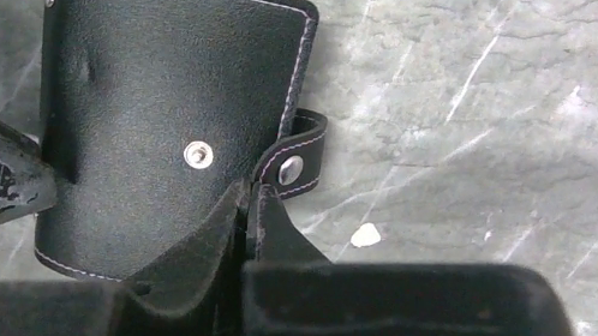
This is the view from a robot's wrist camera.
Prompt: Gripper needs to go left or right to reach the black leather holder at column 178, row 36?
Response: left

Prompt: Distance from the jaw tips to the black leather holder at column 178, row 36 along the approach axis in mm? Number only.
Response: 36

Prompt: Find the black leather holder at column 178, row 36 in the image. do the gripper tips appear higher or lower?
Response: lower

